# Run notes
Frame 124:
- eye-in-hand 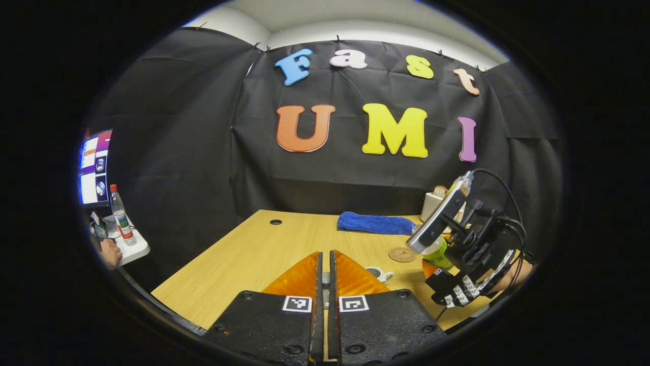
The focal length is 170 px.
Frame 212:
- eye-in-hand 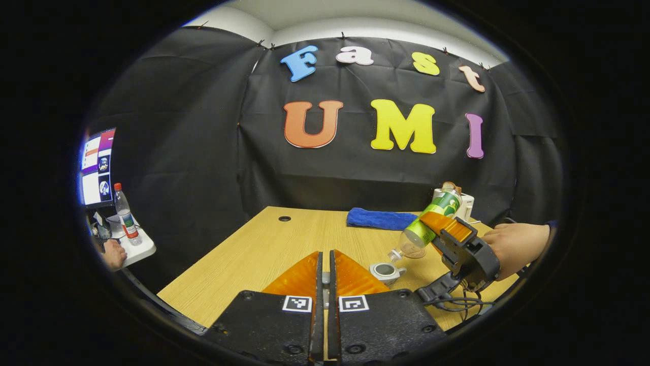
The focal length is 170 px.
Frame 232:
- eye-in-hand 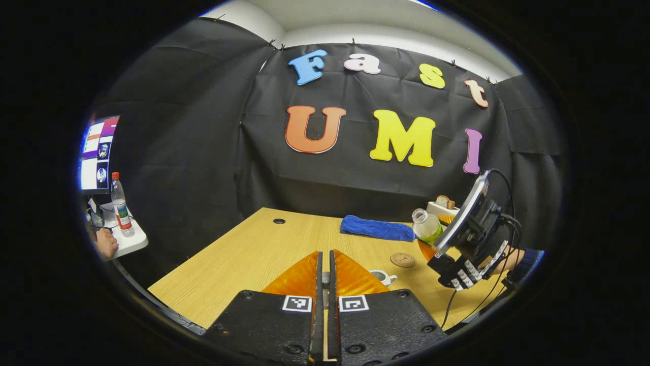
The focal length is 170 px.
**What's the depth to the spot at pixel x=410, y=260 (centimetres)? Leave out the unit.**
40.8

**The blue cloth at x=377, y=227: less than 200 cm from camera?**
Yes.

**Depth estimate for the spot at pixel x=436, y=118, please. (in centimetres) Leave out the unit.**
66.0

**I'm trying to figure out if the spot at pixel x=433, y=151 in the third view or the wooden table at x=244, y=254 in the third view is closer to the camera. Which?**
wooden table at x=244, y=254 in the third view

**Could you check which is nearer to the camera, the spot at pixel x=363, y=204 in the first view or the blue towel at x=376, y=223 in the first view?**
blue towel at x=376, y=223 in the first view

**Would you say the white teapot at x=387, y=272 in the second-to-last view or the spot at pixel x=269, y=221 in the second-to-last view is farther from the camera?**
spot at pixel x=269, y=221 in the second-to-last view

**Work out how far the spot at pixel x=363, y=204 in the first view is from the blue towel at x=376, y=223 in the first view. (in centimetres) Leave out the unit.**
15.9

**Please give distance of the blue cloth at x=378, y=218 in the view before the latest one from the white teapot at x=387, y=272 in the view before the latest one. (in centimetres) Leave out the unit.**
35.9

